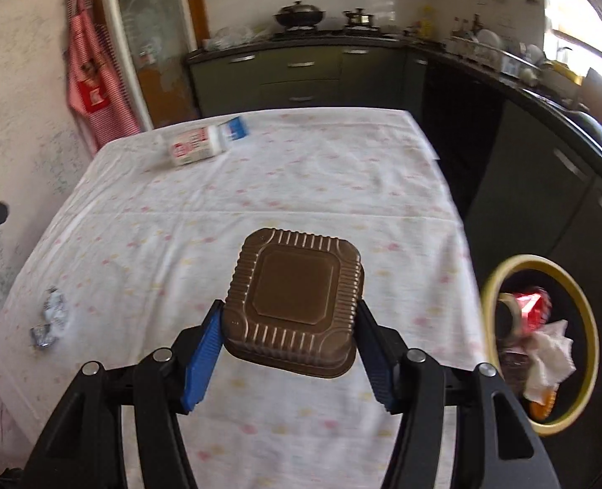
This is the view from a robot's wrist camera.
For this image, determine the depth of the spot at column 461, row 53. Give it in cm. 88.6 centimetres.
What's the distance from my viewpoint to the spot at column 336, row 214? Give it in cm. 24.5 centimetres.
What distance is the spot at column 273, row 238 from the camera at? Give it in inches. 4.9 inches.
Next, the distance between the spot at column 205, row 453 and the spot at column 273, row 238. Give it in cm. 14.4 centimetres.
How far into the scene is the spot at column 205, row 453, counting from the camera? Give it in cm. 11.4 centimetres.
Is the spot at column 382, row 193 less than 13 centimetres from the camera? No.
